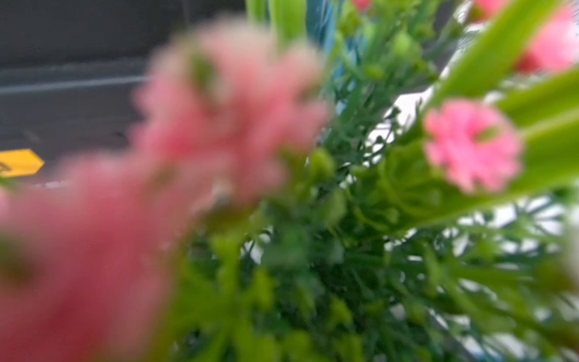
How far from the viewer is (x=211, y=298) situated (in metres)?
0.056

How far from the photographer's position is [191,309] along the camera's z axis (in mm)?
55

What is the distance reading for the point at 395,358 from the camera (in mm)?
66

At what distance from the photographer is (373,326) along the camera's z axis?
0.077 metres

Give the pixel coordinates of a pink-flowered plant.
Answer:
[473, 145]

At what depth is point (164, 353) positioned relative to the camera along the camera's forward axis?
2.30 inches

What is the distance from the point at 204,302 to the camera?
2.18 inches

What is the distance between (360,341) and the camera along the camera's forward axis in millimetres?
80
